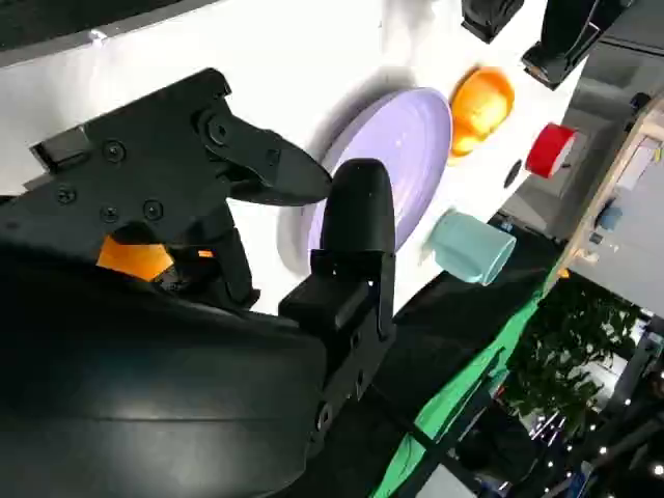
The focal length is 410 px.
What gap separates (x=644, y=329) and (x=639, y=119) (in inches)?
120.68

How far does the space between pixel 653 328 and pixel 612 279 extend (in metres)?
2.080

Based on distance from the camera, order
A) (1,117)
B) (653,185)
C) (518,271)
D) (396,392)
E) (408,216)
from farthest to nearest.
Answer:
(653,185) > (518,271) > (396,392) > (408,216) > (1,117)

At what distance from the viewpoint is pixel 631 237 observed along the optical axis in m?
2.103

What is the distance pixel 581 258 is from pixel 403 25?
8.195 feet

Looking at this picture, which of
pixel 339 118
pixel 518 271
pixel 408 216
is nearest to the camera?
pixel 339 118

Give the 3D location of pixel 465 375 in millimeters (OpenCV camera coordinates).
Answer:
(308, 284, 938)

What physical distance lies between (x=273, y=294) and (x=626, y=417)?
16.824 ft

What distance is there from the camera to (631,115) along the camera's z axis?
5.660 feet

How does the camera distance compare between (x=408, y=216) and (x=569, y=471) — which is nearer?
(x=408, y=216)

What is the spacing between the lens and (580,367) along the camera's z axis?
12.645 feet

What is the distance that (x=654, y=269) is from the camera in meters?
2.123

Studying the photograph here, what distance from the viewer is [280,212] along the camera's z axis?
0.289 meters

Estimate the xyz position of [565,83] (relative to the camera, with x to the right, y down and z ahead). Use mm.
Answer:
(397, -288, 683)

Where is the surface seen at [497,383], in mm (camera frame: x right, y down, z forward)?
(601, 475, 1470)

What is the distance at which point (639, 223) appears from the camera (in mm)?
2041

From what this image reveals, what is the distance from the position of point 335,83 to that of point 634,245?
8.008 ft

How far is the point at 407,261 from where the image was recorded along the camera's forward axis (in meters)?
0.544

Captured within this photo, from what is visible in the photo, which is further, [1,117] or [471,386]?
[471,386]

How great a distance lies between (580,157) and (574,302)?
2.182 metres

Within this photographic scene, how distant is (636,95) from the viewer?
1.690 meters

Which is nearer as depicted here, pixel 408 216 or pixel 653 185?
pixel 408 216

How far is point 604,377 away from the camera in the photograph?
12.830 ft
